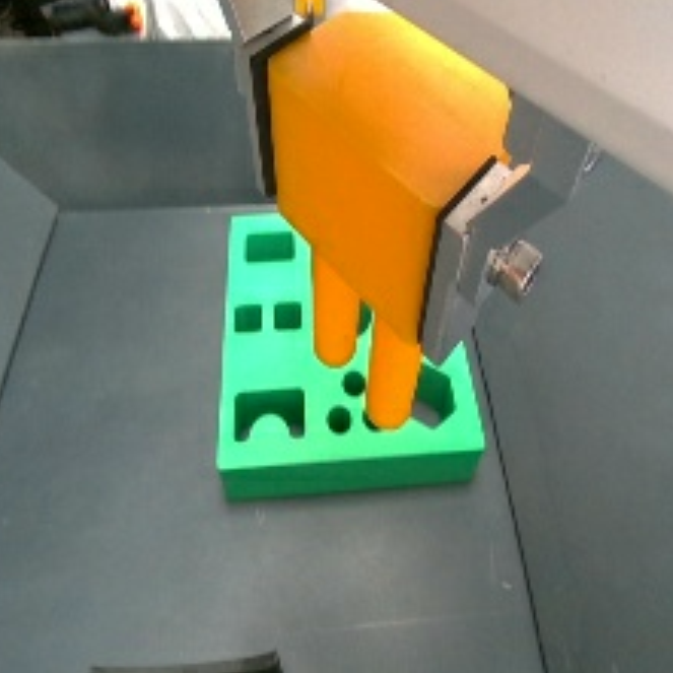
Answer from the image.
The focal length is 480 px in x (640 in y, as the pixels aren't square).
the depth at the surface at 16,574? 15.6 inches.
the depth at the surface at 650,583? 13.3 inches.
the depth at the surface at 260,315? 19.1 inches.
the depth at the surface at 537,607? 15.4 inches.
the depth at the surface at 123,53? 20.4 inches.
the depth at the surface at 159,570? 15.9 inches.
